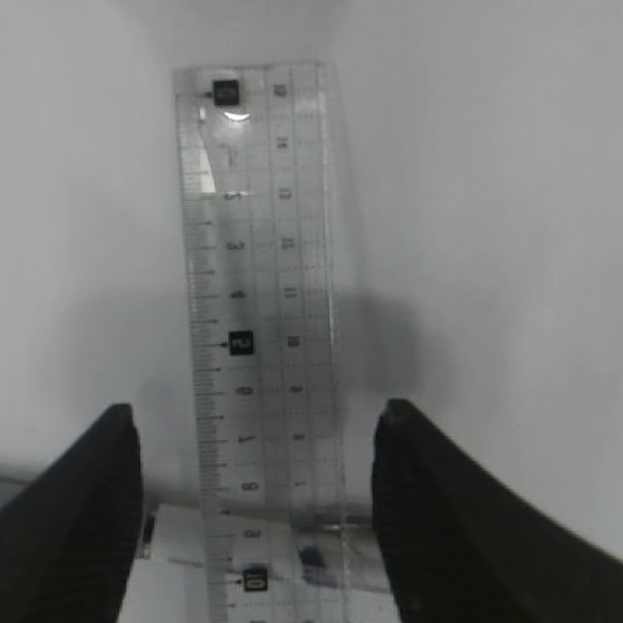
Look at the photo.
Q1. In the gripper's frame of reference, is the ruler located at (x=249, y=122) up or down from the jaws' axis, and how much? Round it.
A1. Shift 5 cm up.

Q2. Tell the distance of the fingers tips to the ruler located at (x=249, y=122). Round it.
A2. About 6 cm straight-line.

